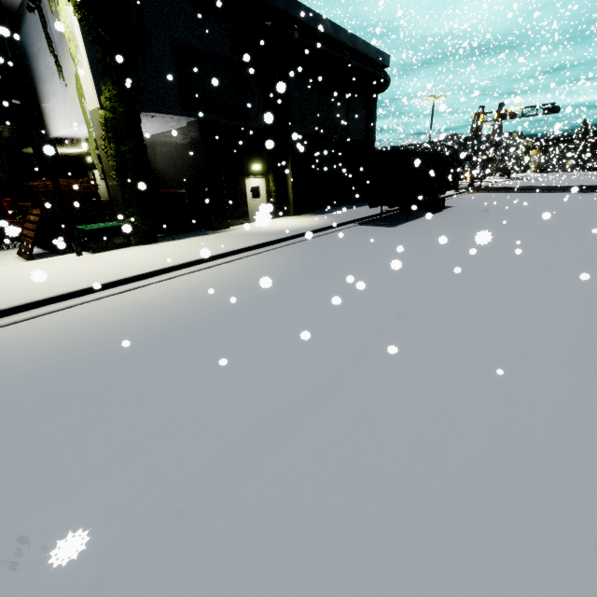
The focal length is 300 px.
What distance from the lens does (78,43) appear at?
9.87m

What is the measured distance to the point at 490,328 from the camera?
17.1 feet

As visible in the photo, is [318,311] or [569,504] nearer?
[569,504]

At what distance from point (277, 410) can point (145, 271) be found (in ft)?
22.3

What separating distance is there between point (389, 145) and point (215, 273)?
246ft

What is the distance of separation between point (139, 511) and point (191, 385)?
66.0 inches

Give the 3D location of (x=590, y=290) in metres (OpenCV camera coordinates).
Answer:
(6.44, -0.17, 6.57)

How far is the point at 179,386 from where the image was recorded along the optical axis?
13.4 ft

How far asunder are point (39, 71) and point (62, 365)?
17.2m

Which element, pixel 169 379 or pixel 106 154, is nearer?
pixel 169 379

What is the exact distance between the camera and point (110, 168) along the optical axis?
11.3 m

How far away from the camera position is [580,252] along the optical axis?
31.0ft

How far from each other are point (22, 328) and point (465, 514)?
7.94 m

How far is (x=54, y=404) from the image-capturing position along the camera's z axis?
3879mm

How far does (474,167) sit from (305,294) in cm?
4424

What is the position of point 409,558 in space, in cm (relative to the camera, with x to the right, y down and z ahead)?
(80, 188, 216)

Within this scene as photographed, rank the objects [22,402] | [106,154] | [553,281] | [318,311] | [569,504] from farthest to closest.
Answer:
[106,154] > [553,281] > [318,311] > [22,402] > [569,504]

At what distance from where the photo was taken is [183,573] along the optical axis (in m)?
2.13

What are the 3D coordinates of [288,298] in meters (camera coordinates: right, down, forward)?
(-0.23, -0.01, 6.95)

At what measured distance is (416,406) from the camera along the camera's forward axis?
3.55 meters

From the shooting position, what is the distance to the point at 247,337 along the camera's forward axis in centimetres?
529

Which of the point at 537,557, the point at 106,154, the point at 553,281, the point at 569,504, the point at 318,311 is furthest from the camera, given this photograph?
the point at 106,154

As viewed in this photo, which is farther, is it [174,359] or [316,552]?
[174,359]
